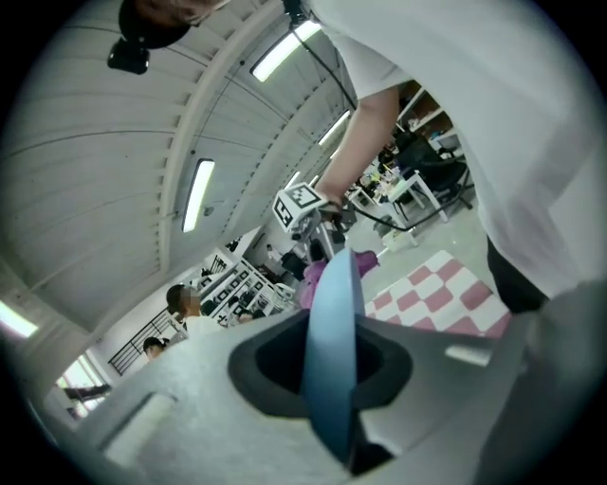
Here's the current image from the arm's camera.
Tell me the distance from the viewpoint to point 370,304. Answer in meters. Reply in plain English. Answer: The z-distance from the camera to point 370,304 is 0.592 m.
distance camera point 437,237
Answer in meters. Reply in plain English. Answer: From the viewpoint of this photo, point 437,237 is 1.596 m away.
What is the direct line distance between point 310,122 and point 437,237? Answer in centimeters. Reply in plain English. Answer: The 3D distance between point 310,122 and point 437,237 comes to 351.4 cm.
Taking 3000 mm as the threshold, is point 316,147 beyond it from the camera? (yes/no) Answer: Yes
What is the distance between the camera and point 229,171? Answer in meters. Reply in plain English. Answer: Along the camera's viewing axis, point 229,171 is 2.295 m out.
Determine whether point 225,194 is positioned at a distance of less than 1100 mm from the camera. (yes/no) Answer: No
